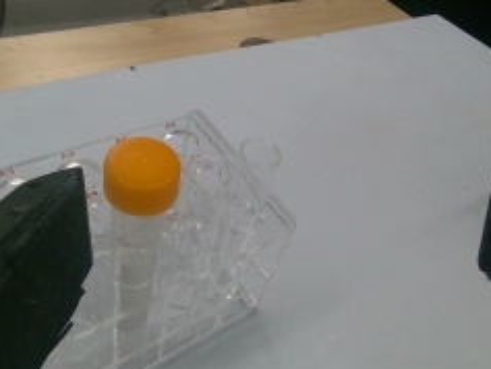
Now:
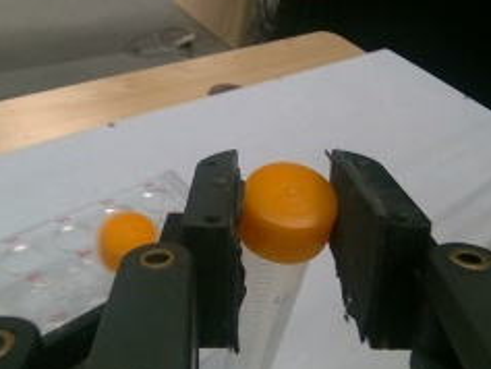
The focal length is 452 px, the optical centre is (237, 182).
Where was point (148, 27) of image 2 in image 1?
out of view
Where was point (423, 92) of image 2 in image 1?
[476, 62]
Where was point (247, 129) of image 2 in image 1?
[281, 85]
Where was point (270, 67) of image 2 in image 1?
[308, 24]
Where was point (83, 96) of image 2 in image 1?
[105, 38]
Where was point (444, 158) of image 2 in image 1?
out of view
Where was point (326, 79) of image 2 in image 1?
[369, 40]
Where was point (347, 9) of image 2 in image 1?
out of view
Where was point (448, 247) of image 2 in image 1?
on the gripper
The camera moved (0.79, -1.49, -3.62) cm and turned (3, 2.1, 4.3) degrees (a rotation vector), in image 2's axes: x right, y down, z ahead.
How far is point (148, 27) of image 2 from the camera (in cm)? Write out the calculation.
Same point in image 1: out of view, so can't triangulate
Depth by eye ≈ 207.2 cm
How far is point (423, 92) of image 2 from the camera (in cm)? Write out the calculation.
Same point in image 1: (476, 62)
Lens distortion: small
Corrected for the turn = (476, 62) rotated by (-3, -2.1, -4.3) degrees = (444, 73)
Parallax in x = 444 - 423 = 21 px
Pixels from centre = 444 - 237 = 207 px
Depth = (focal length * move right - pixels from centre * move ahead) / parallax = (452 * 0.79 - 207 * (-3.62)) / 21 = (357.08 - (-749.34)) / 21 = 1106.42 / 21 = 52.7 cm
